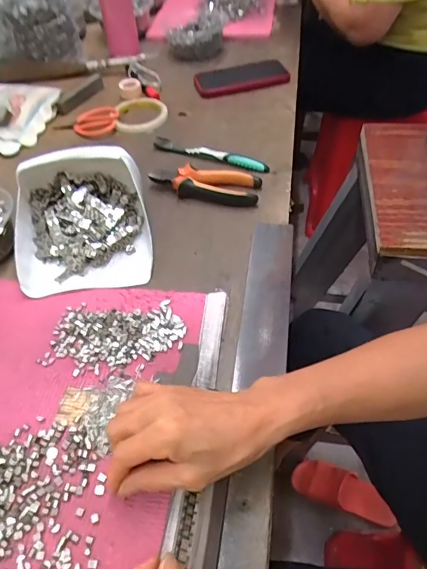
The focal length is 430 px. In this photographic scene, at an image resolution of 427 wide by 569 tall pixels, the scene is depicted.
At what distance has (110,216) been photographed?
1.722 feet

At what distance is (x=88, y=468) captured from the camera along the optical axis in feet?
1.167

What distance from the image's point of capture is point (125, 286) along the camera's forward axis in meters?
0.495

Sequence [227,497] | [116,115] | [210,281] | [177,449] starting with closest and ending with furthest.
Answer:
1. [177,449]
2. [227,497]
3. [210,281]
4. [116,115]

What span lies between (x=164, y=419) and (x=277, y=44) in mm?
806

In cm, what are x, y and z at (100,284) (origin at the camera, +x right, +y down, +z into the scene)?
(-13.1, 0.0, 49.9)

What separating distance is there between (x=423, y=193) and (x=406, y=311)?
0.173 m

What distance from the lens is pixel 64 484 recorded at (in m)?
0.350

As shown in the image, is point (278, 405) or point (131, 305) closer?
point (278, 405)

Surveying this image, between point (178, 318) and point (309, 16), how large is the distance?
1001mm

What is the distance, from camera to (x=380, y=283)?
613mm

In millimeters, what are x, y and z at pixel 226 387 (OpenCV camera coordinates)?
(12, 98, 411)

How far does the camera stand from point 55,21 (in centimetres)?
79.3

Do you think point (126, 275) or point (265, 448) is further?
point (126, 275)

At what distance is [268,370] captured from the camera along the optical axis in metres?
0.415

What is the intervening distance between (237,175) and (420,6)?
692 mm

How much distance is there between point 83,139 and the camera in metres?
0.712

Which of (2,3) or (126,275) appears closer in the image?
(126,275)

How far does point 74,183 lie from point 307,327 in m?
0.387

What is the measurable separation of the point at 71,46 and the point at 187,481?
33.73 inches

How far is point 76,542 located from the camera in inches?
12.73

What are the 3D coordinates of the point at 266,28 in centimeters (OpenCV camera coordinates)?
(11.4, -55.5, 93.6)

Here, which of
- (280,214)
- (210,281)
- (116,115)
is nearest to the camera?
(210,281)
